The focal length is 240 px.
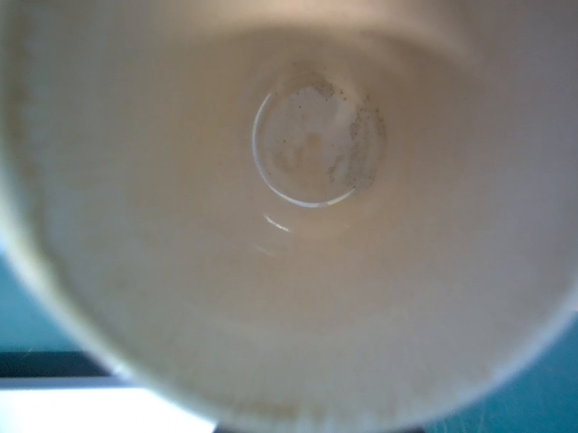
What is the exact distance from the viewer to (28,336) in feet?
0.556

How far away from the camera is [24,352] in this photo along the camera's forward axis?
0.566 ft

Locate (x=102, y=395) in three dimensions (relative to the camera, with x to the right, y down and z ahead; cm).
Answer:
(-11.6, 10.5, 17.3)

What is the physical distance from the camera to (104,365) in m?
0.170

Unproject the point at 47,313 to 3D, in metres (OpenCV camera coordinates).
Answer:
(-0.143, 0.053, 0.164)

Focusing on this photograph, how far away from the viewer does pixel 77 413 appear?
178 millimetres

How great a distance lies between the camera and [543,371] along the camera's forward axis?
0.483 feet

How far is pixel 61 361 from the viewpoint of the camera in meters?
0.171

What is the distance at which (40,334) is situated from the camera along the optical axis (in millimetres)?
168

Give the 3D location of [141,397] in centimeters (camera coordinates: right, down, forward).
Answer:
(-9.1, 10.6, 17.1)

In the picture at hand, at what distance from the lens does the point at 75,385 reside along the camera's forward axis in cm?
17.3

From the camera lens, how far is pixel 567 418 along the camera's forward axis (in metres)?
0.154
